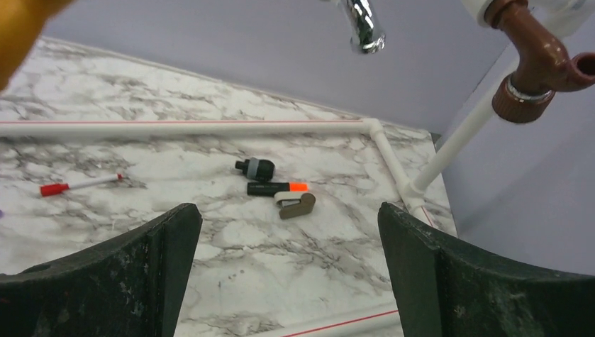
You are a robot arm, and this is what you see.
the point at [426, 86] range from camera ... 679 millimeters
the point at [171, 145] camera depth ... 560 millimeters
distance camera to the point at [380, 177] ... 620 millimeters
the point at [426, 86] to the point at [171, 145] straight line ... 547 millimeters
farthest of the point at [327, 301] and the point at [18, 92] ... the point at [18, 92]
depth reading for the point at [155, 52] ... 698 millimeters
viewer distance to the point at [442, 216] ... 583 millimeters
